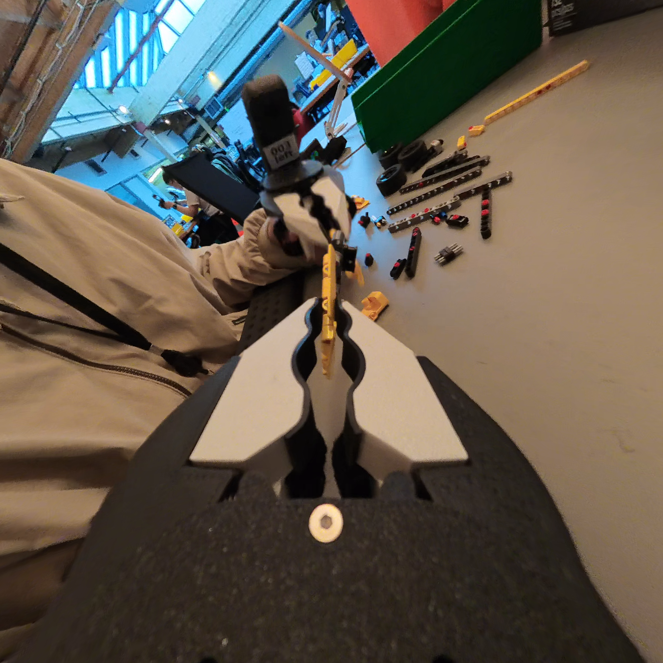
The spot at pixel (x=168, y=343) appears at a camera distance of 357 millimeters.
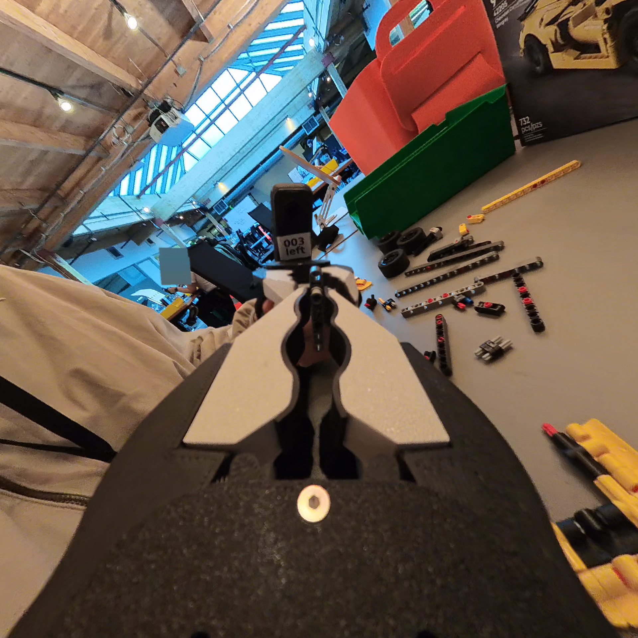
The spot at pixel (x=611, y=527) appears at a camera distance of 110 millimeters.
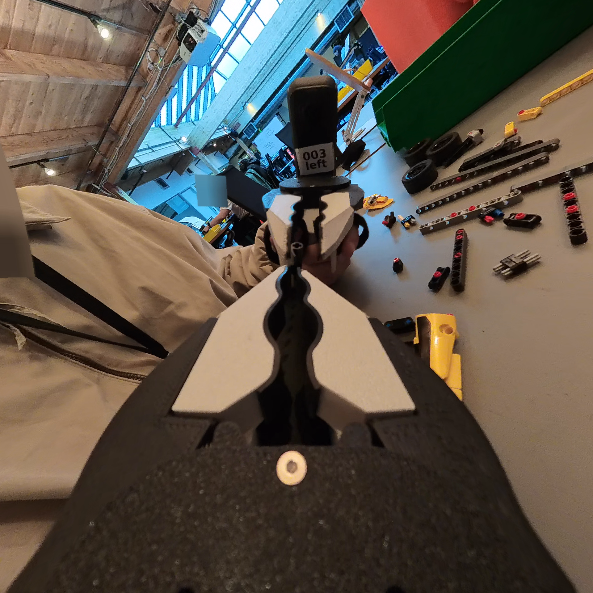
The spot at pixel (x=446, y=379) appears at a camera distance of 153 millimeters.
